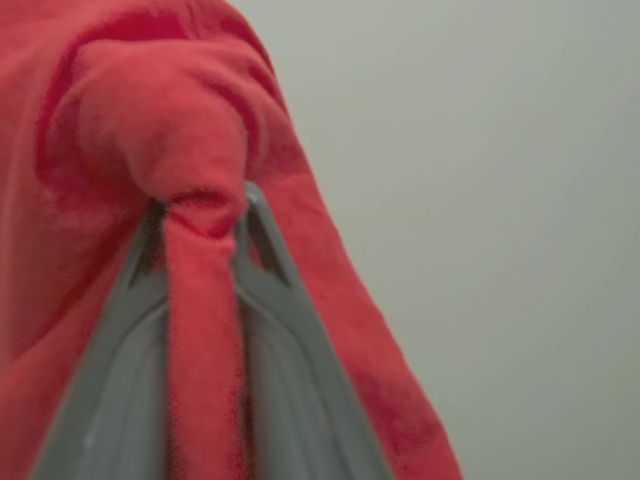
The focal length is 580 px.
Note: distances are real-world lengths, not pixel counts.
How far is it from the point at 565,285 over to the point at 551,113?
21.2 centimeters
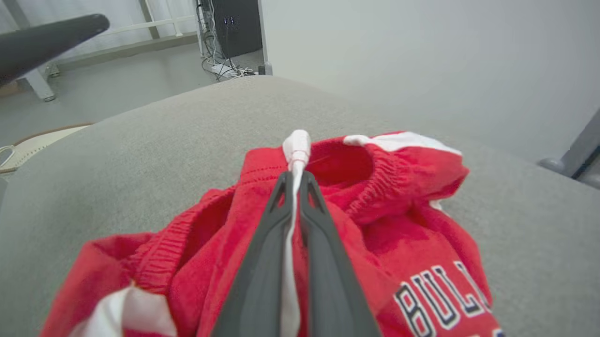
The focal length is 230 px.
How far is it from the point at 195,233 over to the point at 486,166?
27.0 centimeters
